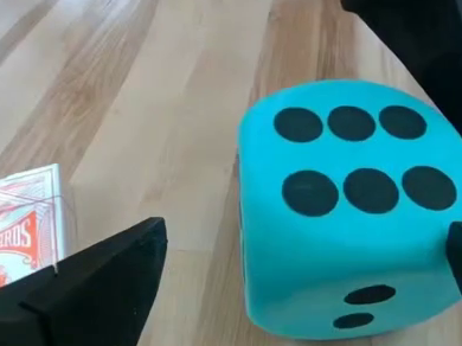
The die relative to the end effector axis, up/down, as seen from the wrist camera? Report lengths in millimeters. No need to be exact. Positive means up.

7

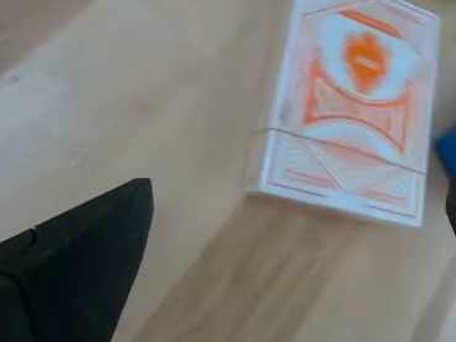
The card deck at pixel [348, 97] relative to the end effector axis, up/down, as seen from the wrist camera? Report lengths in millimeters. No need to be exact. Positive means up.

15

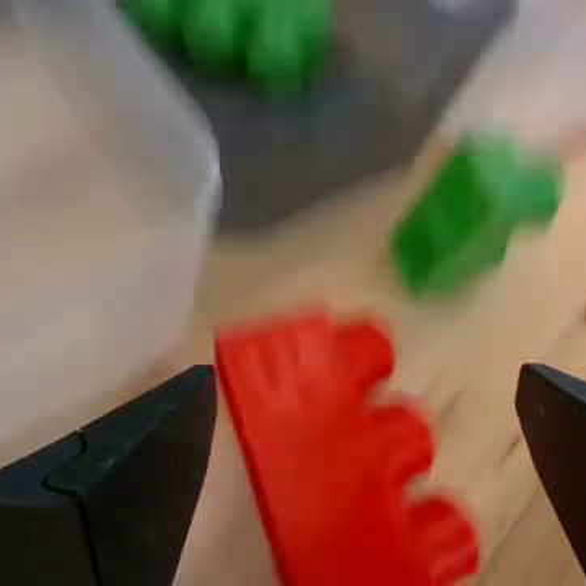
The red brick at pixel [341, 448] relative to the end effector axis, up/down, as seen from the wrist camera? Report lengths in millimeters. No need to be exact. Count up as positive.

-39

